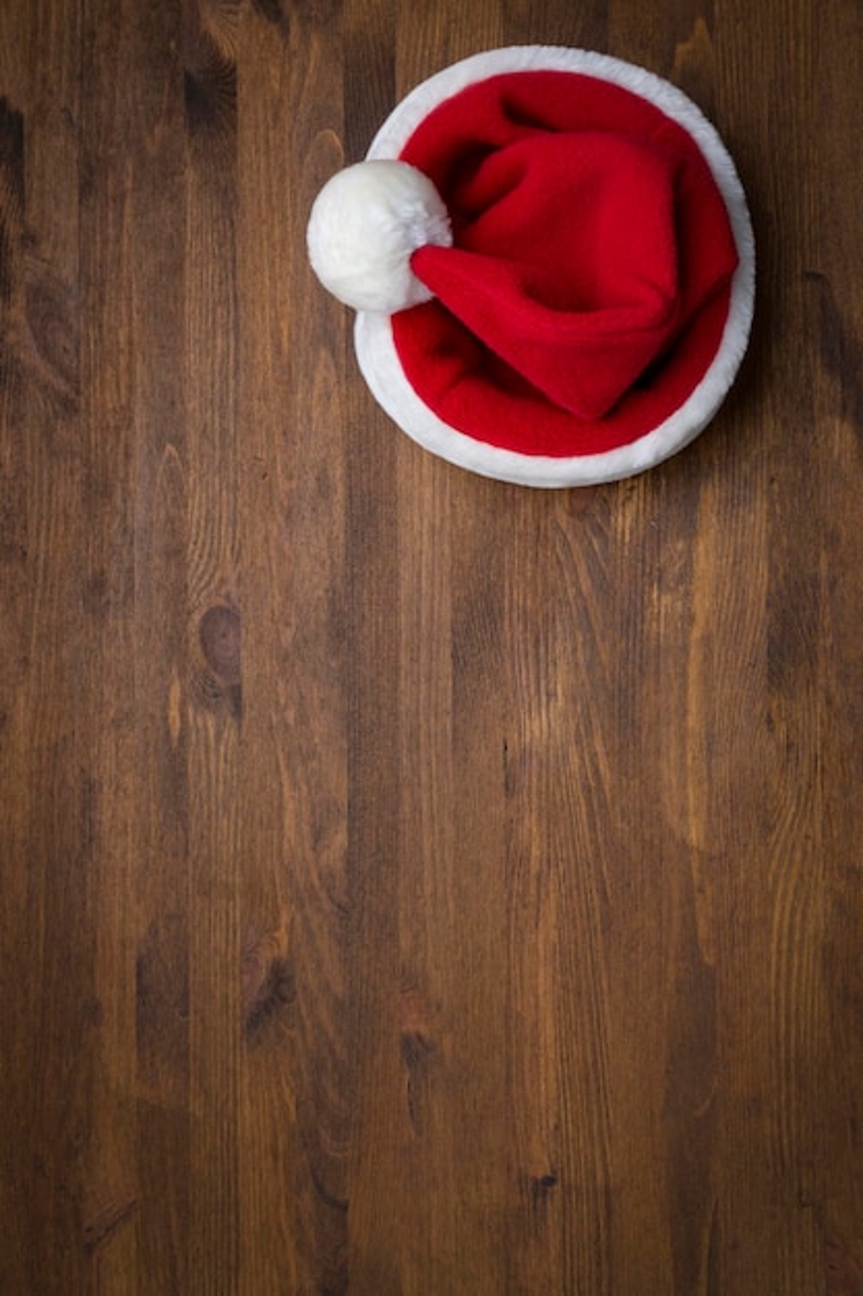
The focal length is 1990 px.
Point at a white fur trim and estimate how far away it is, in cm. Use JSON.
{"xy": [739, 290], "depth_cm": 114.1}
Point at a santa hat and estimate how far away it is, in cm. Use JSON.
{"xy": [545, 266], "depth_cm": 112.0}
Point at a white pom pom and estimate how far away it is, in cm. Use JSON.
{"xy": [375, 234], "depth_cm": 107.9}
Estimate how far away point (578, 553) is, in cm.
122.5
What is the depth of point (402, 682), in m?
1.242
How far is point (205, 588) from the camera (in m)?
1.253
